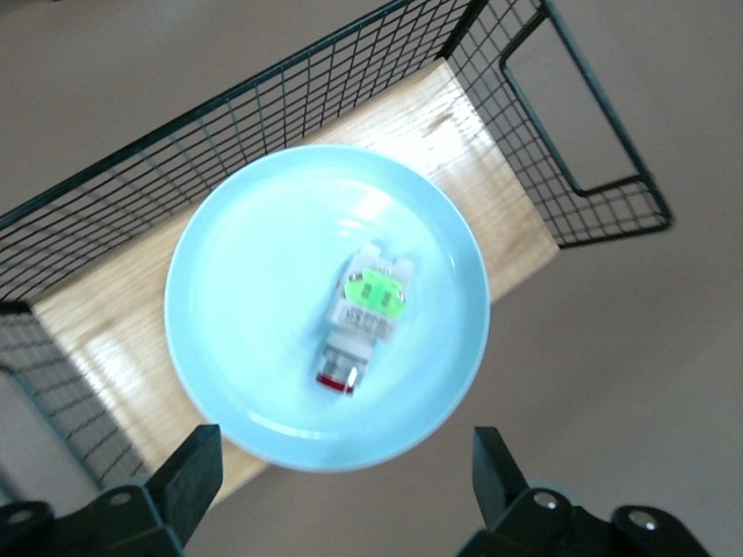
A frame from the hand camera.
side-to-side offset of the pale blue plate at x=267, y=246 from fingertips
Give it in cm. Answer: 5 cm left
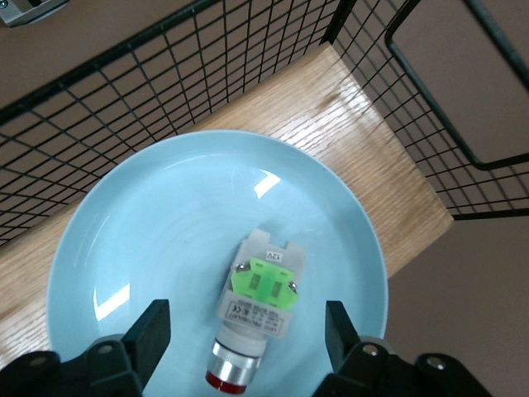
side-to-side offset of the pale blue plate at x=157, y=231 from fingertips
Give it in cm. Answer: 5 cm left
